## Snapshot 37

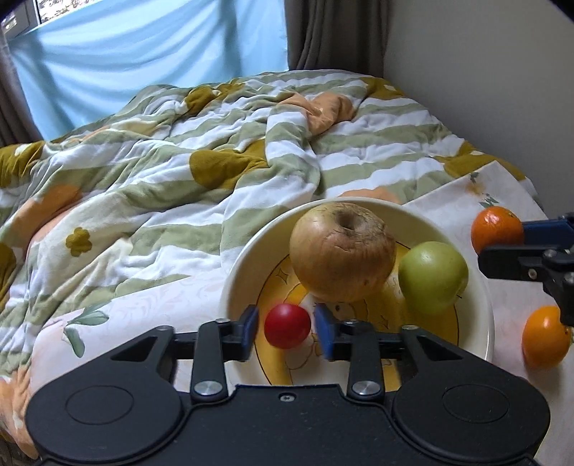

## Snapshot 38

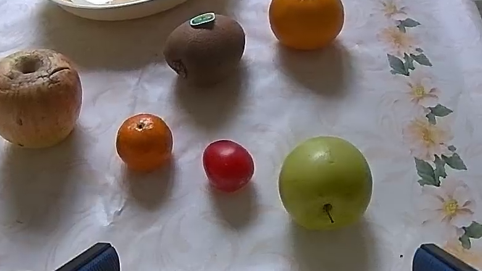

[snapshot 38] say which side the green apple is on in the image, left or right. right
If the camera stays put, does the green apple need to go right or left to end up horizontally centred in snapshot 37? left
